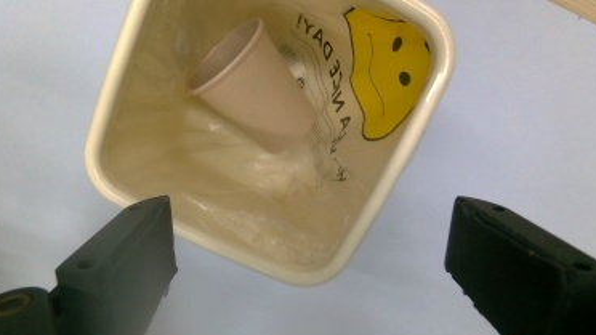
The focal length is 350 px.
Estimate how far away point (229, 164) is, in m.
0.32
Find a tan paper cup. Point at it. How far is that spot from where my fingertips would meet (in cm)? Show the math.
Where the fingertips would meet: at (305, 218), depth ≈ 11.2 cm
Tan paper cup: at (263, 100), depth ≈ 25.5 cm
Ahead = object depth − fingertip depth = 25.5 − 11.2 = 14.3 cm
Right of the fingertips ≈ -1.9 cm
Down from the fingertips ≈ -7.6 cm
Total distance = √(ahead² + right² + down²) = √(14.3² + (-1.9)² + (-7.6)²) = 16.3 cm
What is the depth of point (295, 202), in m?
0.29
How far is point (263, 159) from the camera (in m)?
0.32
